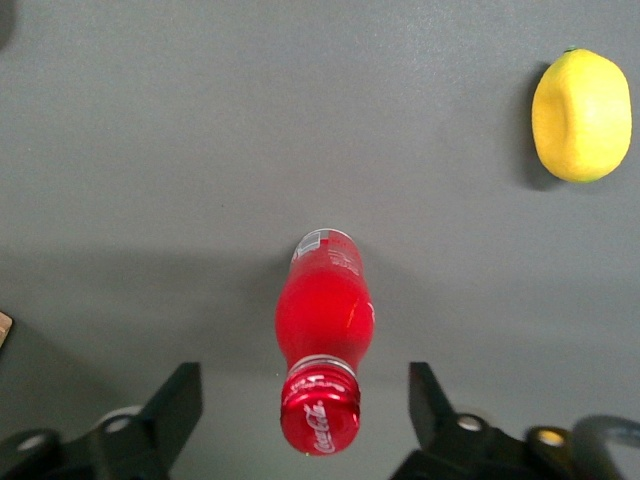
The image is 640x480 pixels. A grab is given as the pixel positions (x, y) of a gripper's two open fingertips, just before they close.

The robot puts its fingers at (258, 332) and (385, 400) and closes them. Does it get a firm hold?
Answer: Yes

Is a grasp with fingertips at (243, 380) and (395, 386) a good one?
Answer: Yes

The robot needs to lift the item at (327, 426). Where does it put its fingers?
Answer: [[258, 371], [382, 371]]

